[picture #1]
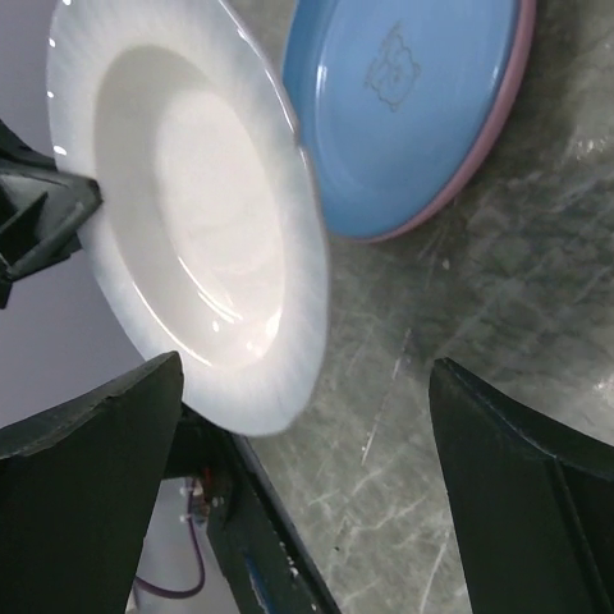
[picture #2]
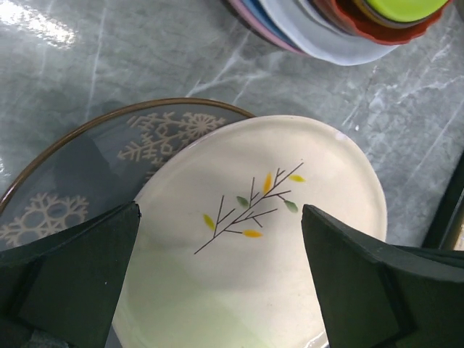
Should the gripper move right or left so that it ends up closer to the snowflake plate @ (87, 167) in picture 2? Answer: left
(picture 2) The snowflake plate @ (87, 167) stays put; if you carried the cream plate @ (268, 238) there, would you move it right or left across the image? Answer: left
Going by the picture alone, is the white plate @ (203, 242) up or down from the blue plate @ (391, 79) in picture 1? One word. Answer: down
